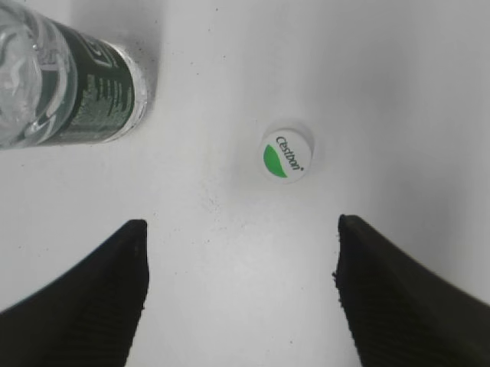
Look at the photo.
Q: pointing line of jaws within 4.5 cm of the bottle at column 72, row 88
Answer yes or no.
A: No.
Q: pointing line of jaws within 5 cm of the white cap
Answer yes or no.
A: Yes.
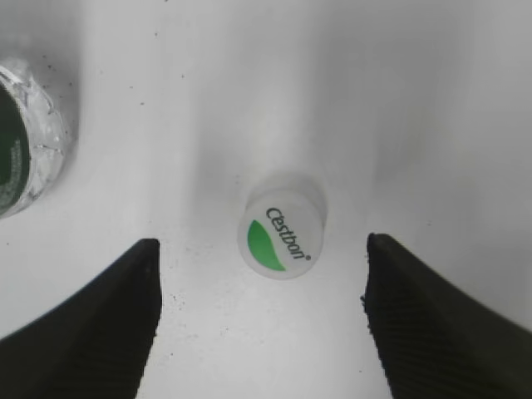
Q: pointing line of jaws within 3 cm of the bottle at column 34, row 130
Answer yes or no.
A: No.
